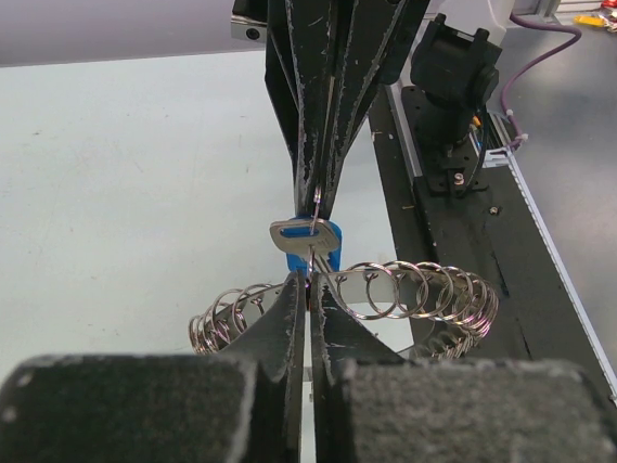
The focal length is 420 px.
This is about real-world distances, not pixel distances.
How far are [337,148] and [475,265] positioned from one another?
33.2 centimetres

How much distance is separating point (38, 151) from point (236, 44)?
1.234ft

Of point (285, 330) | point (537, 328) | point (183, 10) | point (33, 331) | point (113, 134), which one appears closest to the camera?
point (285, 330)

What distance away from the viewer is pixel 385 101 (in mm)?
608

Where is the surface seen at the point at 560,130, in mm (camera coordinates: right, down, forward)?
(331, -133, 550)

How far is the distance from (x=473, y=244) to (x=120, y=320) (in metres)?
0.371

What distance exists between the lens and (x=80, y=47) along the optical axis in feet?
2.459

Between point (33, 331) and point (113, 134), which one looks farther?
point (113, 134)

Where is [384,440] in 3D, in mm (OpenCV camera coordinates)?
(6, 15, 31)

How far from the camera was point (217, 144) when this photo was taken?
0.568m

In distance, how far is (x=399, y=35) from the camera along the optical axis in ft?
0.506

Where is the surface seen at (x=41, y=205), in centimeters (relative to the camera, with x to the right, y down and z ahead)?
(-32.7, -3.2, 51.8)

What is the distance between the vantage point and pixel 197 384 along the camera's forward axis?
34 millimetres

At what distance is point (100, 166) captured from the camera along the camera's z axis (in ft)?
1.816

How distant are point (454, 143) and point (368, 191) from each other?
0.415 ft

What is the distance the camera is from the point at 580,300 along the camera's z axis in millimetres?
407

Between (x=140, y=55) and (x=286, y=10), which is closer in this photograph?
(x=286, y=10)

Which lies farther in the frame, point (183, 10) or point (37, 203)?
point (183, 10)

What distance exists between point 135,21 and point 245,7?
2.141 ft

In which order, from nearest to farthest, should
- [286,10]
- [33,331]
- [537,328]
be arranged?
[286,10] < [537,328] < [33,331]

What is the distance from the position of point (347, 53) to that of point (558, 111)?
553 millimetres

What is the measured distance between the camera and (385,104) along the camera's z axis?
0.604 m

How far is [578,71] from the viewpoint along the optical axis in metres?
0.623
